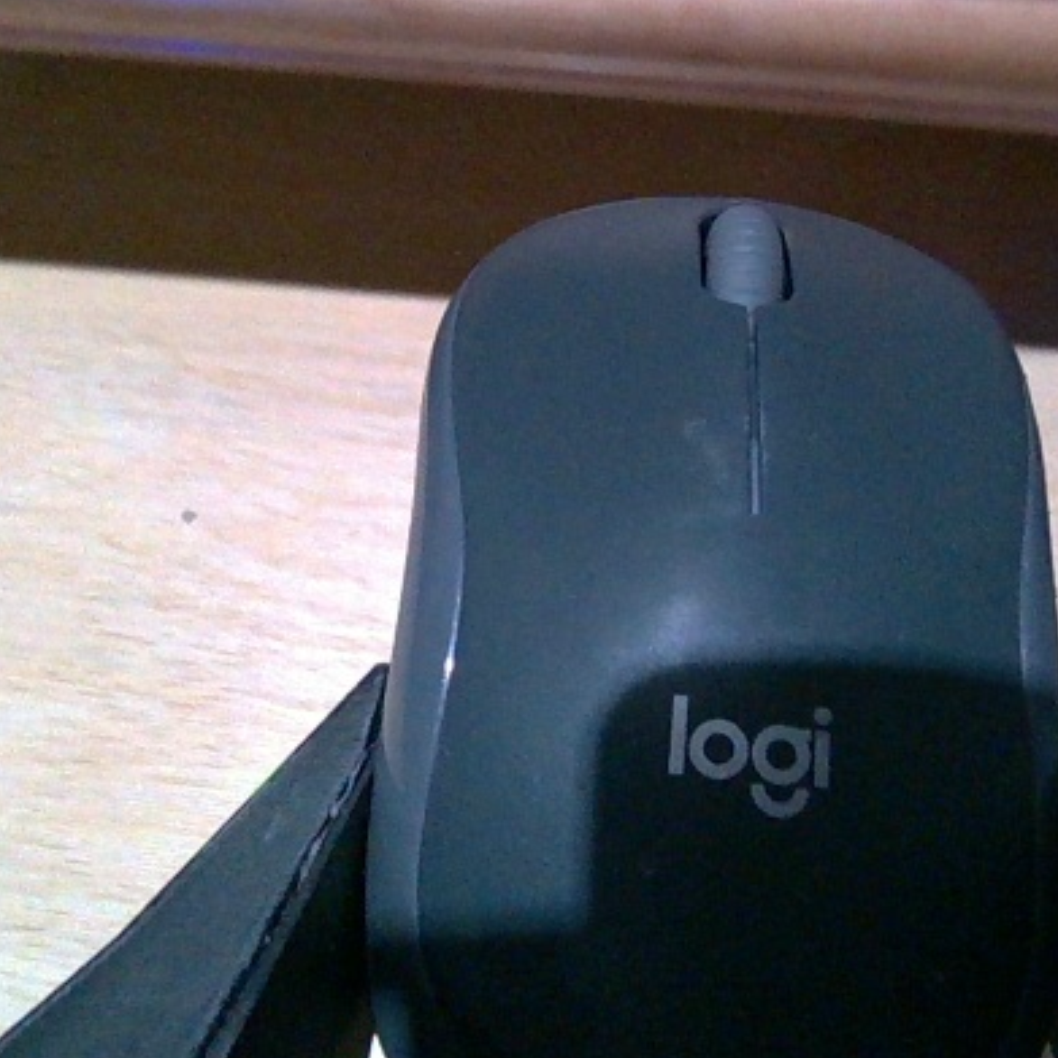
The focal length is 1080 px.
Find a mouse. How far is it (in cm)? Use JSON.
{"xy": [715, 810], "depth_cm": 7.5}
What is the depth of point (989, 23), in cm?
12.8
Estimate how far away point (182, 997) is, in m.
0.062
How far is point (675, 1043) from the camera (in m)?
0.071
